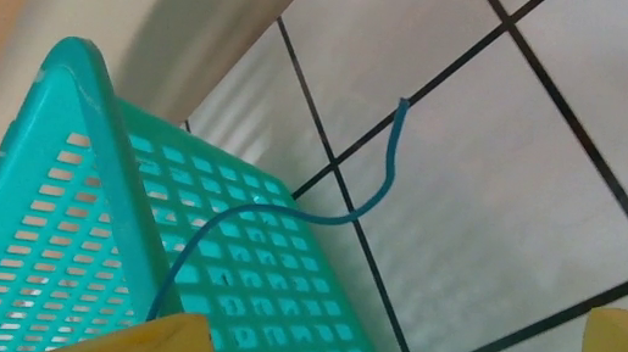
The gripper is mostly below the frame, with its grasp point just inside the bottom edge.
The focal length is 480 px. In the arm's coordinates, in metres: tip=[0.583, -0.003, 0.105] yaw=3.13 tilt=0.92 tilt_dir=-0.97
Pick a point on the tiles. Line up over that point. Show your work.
Tiles: pixel (509, 202)
Going straight down, the gripper lands at: (552, 309)
Offset right in the image ≈ -0.011 m
Offset up in the image ≈ 0.036 m
Image right, in the arm's axes = (cos(yaw), sin(yaw)) = (cos(3.13), sin(3.13)) = (-1.000, 0.012)
Image up, in the arm's axes = (-sin(yaw), cos(yaw)) = (-0.012, -1.000)
Move = offset right × image right + offset up × image up = -0.011 × (-1.000, 0.012) + 0.036 × (-0.012, -1.000) = (0.011, -0.036) m
Goal = tip + move = (0.583, -0.003) + (0.011, -0.036) = (0.594, -0.039) m
Length of the move = √(0.011² + (-0.036)²) = 0.038 m
Lined up before the move (within 0.02 m)? 0.038 ≥ 0.02, so no
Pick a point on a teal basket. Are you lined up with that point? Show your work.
Teal basket: pixel (70, 202)
Going straight down, the gripper lands at: (552, 309)
Offset right in the image ≈ -0.183 m
Offset up in the image ≈ 0.046 m
Image right, in the arm's axes = (cos(yaw), sin(yaw)) = (cos(3.13), sin(3.13)) = (-1.000, 0.012)
Image up, in the arm's axes = (-sin(yaw), cos(yaw)) = (-0.012, -1.000)
Move = offset right × image right + offset up × image up = -0.183 × (-1.000, 0.012) + 0.046 × (-0.012, -1.000) = (0.182, -0.048) m
Goal = tip + move = (0.583, -0.003) + (0.182, -0.048) = (0.765, -0.051) m
Length of the move = √(0.182² + (-0.048)²) = 0.188 m
Lined up (within 0.02 m)? 0.188 ≥ 0.02, so no
